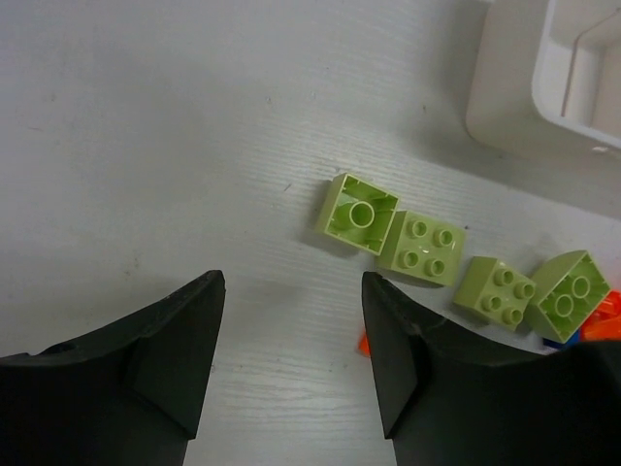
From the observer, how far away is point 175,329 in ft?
0.315

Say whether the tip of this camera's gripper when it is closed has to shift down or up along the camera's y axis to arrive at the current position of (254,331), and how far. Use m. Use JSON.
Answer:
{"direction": "down", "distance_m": 0.031}

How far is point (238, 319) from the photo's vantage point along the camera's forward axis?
0.630 ft

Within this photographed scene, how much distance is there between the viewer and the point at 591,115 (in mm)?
241

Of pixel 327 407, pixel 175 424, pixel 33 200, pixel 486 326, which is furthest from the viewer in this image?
pixel 486 326

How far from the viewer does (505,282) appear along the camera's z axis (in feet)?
0.683

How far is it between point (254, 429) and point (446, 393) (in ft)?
0.531

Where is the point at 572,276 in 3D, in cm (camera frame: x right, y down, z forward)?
(15.4, 2.2, 22.2)

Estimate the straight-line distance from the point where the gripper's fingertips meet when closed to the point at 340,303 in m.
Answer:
0.063

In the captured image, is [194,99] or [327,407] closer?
[194,99]

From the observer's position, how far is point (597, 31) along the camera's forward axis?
228 millimetres

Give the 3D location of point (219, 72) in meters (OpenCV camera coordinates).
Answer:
(-0.046, -0.082, 0.187)

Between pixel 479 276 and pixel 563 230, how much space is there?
0.255ft

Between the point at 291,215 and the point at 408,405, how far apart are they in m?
0.127

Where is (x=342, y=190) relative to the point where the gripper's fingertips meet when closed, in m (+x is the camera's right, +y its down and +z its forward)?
(0.020, -0.039, 0.030)

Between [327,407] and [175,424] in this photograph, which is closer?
[175,424]

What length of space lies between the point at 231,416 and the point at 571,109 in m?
0.273

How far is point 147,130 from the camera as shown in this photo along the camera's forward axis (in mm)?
179

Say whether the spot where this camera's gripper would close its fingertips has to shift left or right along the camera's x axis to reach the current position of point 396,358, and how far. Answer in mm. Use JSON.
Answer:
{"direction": "right", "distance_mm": 27}

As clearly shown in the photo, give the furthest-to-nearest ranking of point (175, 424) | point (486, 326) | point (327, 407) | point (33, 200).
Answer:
point (486, 326) > point (327, 407) > point (33, 200) > point (175, 424)

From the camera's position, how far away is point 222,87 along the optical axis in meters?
0.187

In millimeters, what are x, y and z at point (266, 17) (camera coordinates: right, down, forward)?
(-24, -112, 192)

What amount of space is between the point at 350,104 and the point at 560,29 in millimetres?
145

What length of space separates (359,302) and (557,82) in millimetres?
187

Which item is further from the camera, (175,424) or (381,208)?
(381,208)

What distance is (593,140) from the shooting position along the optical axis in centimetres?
17.3

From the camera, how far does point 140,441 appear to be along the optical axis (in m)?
0.078
